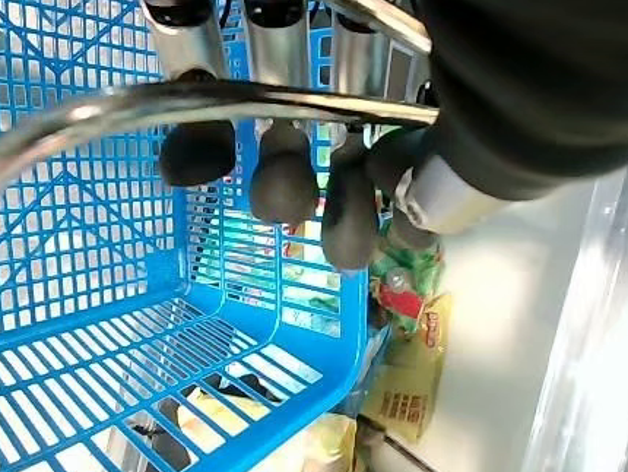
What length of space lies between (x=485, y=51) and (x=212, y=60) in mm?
83

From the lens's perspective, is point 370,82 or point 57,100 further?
point 57,100

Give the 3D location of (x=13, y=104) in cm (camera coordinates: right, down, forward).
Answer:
(-20.9, -9.2, 30.6)

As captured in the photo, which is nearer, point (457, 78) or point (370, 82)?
point (457, 78)

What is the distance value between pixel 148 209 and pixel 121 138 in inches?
2.70

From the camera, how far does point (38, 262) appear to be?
347mm

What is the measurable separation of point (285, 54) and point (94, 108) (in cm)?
6.5

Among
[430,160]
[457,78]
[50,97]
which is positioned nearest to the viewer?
[457,78]

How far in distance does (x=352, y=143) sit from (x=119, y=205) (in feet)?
1.026

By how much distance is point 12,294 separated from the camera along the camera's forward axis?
0.332 meters

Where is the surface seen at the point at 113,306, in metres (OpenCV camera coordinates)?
(-0.178, 0.062, 0.395)

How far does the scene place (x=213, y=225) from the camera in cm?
43.2

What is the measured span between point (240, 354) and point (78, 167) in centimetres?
20.0

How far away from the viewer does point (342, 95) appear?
0.105 meters

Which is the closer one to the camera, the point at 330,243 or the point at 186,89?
the point at 186,89

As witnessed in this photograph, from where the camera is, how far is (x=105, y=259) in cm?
39.2

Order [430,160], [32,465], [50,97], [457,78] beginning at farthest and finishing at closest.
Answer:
[50,97]
[32,465]
[430,160]
[457,78]

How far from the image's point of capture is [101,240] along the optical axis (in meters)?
0.385

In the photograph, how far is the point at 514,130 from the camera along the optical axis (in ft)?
0.229

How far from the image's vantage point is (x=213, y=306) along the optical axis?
0.439 metres

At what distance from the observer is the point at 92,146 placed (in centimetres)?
36.3

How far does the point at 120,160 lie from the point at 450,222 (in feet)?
1.144

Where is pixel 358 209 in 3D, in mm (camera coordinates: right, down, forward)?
(12, -7, 128)
